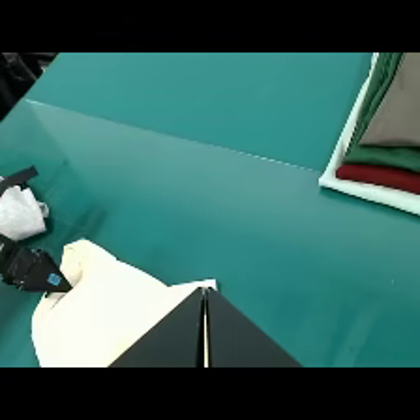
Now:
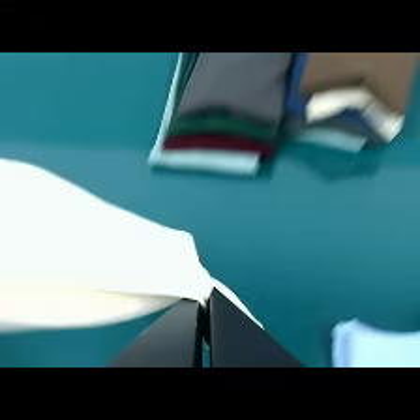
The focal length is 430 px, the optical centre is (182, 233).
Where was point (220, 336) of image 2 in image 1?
on the gripper
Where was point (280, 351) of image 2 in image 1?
on the gripper
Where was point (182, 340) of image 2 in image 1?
on the gripper
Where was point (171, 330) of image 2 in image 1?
on the gripper
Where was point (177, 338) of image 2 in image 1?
on the gripper
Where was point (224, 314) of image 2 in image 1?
on the gripper
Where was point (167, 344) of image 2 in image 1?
on the gripper
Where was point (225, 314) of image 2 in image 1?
on the gripper
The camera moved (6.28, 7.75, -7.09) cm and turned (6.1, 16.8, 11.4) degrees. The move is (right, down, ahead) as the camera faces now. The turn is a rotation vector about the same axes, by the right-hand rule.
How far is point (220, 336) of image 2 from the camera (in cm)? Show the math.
Same point in image 1: it moves with the camera, so can't triangulate
Estimated depth ~ 12.3 cm
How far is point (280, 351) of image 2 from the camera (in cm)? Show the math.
Same point in image 1: it moves with the camera, so can't triangulate
Estimated depth ~ 11.2 cm
